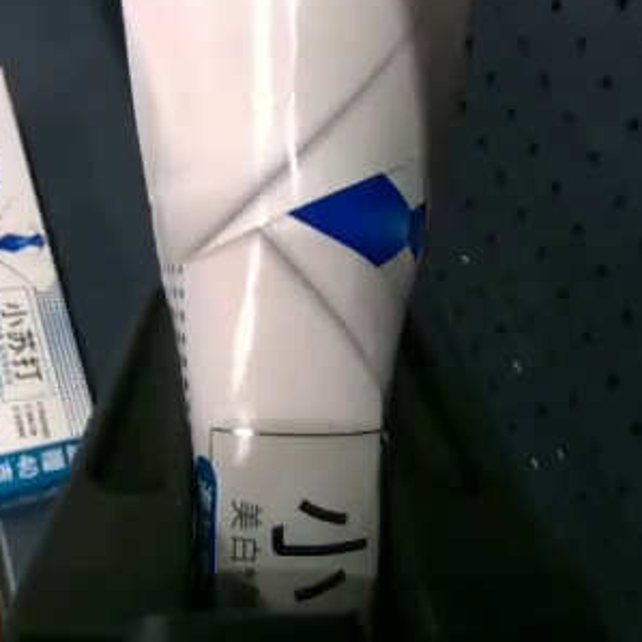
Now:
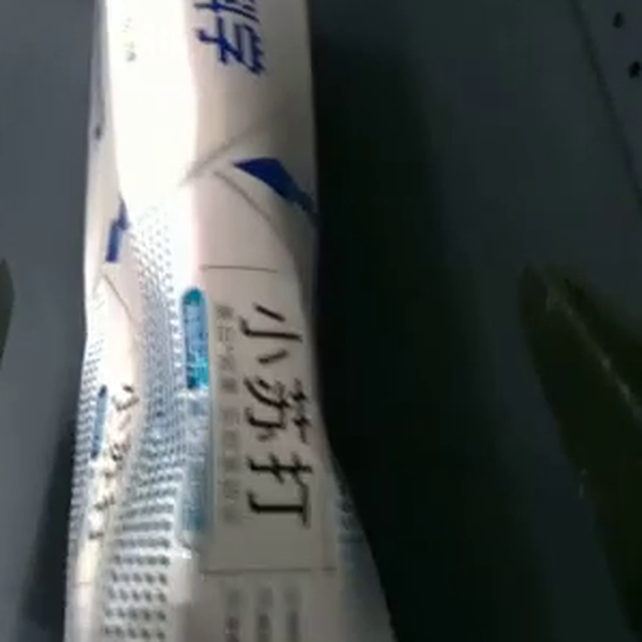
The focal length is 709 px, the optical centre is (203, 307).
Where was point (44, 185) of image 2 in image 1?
[125, 280]
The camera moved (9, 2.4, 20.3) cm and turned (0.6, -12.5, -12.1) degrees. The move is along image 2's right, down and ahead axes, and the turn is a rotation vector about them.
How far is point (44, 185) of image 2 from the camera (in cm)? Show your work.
Match in image 1: (125, 280)
Lens distortion: small
Without the rotation = (125, 280) rotated by (-0.6, 12.5, 12.1) degrees = (286, 288)
Disparity in x = 286 - 44 = 242 px
Pixels from centre = 286 - 203 = 83 px
Depth = (focal length * move right - pixels from centre * move ahead) / disparity = (709 * 9 - 83 * 20.3) / 242 = (6381 - 1684.9) / 242 = 4696.1 / 242 = 19.4 cm
